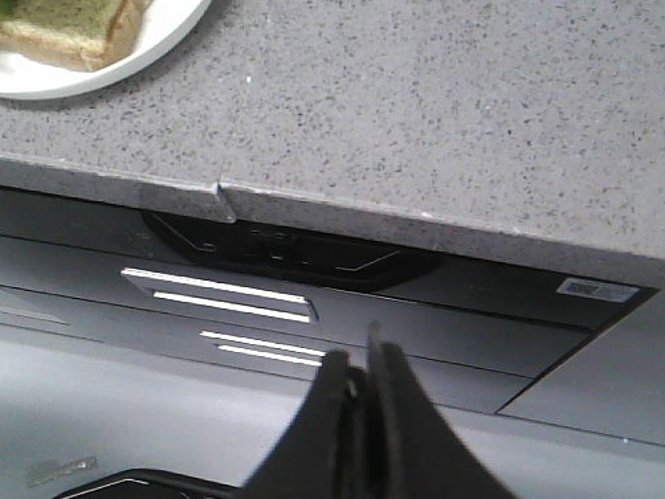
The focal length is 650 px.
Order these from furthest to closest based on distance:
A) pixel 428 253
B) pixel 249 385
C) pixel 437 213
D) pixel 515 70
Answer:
pixel 249 385
pixel 428 253
pixel 515 70
pixel 437 213

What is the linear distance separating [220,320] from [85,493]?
0.540 m

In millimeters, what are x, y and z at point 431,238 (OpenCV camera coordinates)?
(46, -5, 299)

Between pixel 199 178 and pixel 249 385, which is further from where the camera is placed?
pixel 249 385

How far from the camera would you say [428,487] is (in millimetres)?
72

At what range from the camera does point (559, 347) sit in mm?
548

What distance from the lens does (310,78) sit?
313mm

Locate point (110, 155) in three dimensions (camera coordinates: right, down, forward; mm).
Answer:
(-103, -44, 307)

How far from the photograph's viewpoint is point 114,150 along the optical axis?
0.308m

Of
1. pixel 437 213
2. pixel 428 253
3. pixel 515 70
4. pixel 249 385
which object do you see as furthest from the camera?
pixel 249 385

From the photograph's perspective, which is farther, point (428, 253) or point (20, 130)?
point (428, 253)

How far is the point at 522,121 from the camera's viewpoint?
29.6cm

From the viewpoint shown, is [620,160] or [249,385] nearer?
[620,160]

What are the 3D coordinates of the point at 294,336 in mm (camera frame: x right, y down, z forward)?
(-41, 95, 720)

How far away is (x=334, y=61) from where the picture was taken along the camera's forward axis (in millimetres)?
315

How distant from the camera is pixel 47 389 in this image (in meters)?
1.215

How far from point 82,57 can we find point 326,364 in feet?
0.822

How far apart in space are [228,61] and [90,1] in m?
0.069

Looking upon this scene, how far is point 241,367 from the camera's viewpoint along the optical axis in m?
1.146

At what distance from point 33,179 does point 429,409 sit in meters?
0.292

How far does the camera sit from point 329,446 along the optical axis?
0.082 metres

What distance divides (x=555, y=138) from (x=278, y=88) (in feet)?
0.432
